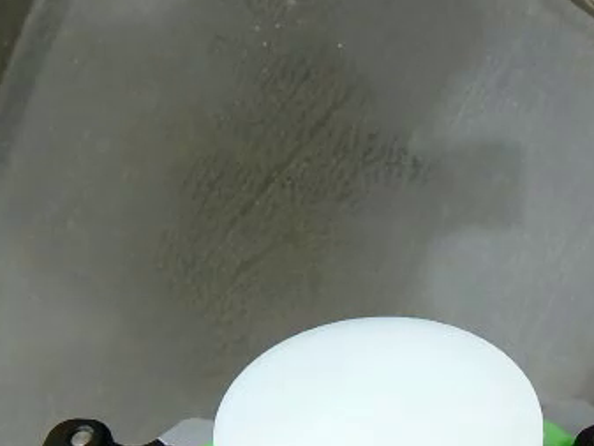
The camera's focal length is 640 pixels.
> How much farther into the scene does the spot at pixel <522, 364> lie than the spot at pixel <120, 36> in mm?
49 millimetres.
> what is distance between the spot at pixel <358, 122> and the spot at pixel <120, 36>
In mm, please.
78 millimetres.
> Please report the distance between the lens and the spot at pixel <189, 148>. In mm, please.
198 millimetres.
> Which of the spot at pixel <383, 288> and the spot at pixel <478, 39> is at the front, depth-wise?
The spot at pixel <478, 39>.
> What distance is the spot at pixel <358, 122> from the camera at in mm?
197 millimetres.
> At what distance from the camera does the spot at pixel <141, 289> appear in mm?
216 millimetres.
